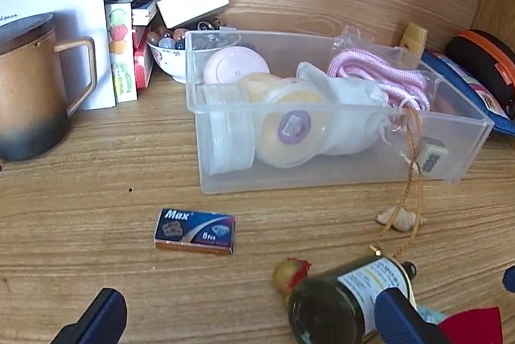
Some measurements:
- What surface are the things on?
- They are on a light brown wood-grain surface.
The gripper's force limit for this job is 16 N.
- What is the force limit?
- 16 N
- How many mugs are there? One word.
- One
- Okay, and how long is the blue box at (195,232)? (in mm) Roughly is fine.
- Probably 48 millimeters.
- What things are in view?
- A mug, plastic bin, small box, bottle, pink rope and bowl
